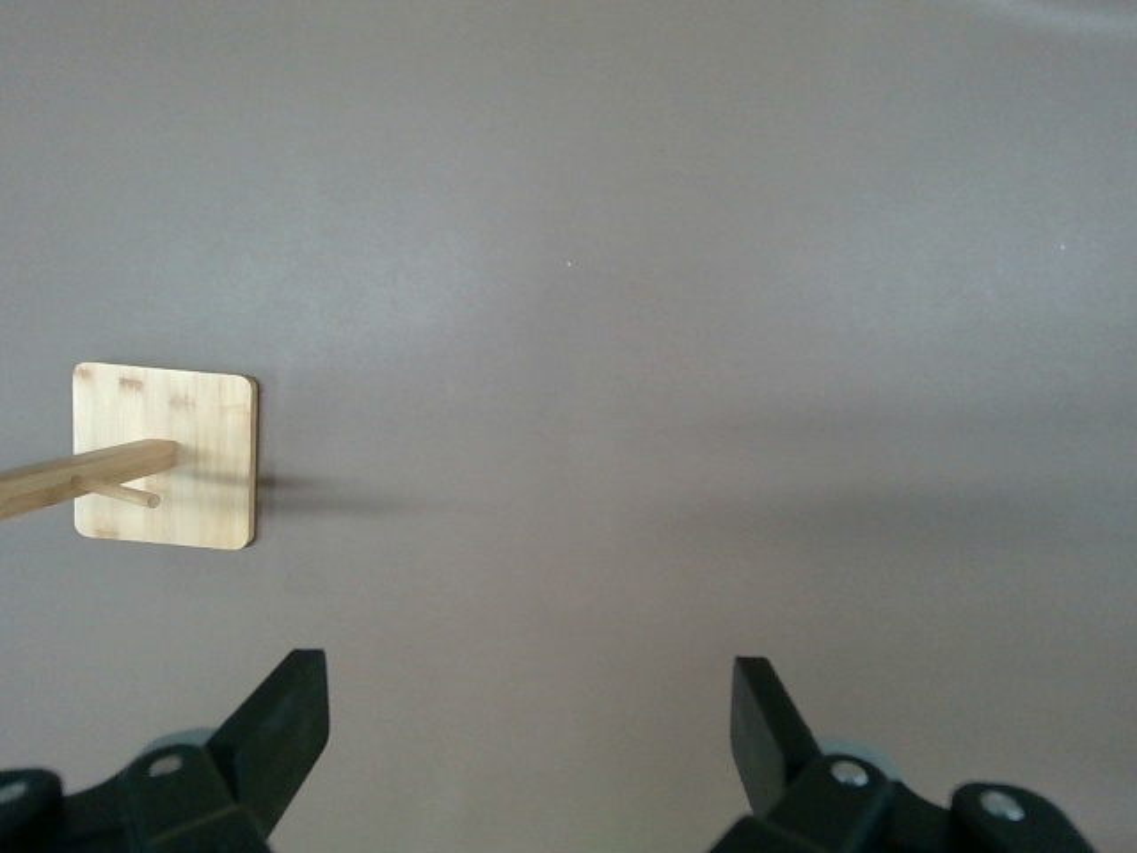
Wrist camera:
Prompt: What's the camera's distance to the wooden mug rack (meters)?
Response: 0.594

